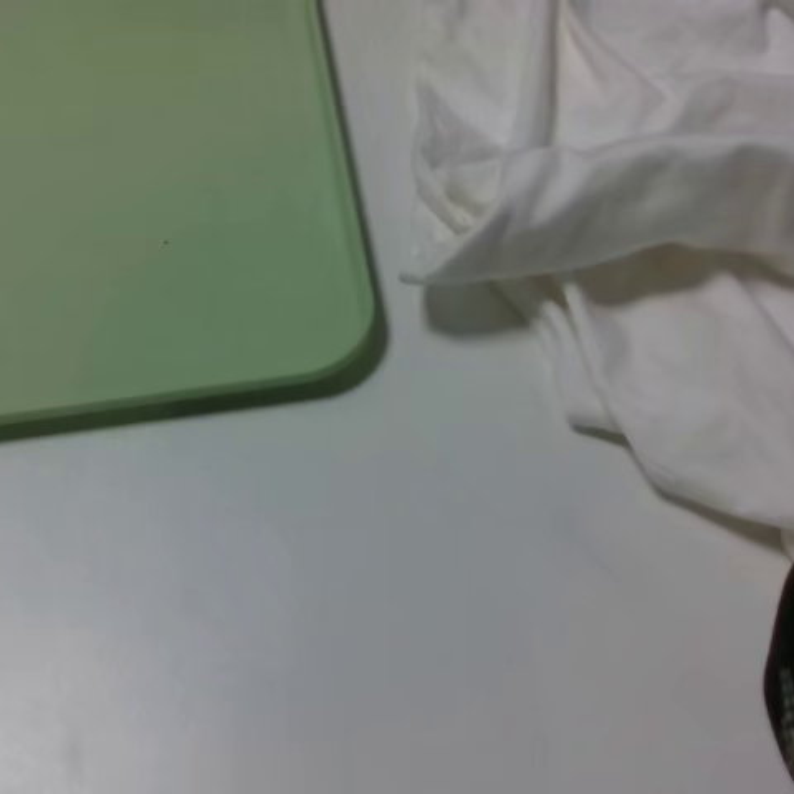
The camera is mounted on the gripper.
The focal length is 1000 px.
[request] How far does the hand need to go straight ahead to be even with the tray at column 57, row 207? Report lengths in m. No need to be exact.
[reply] 0.28
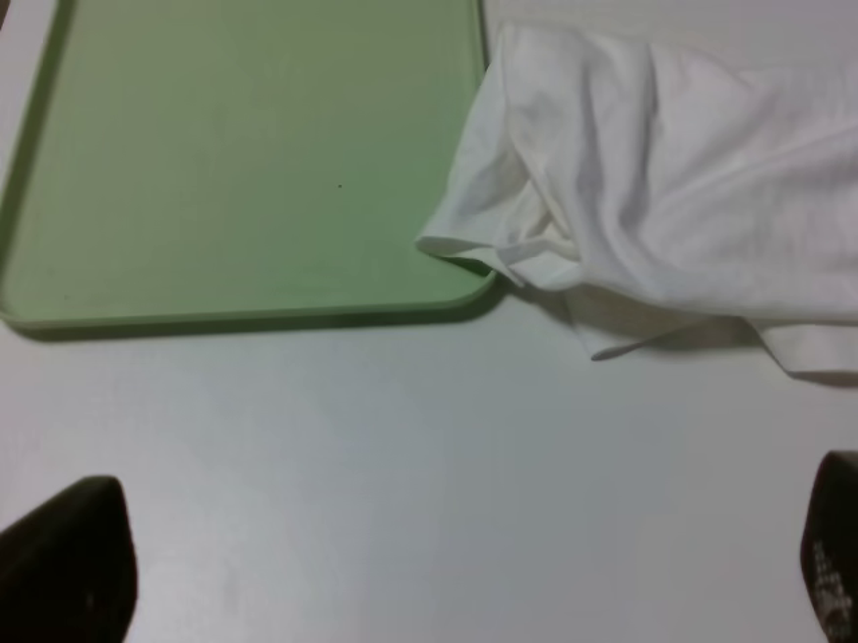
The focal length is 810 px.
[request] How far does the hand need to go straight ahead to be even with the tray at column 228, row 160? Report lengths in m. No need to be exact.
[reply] 0.31
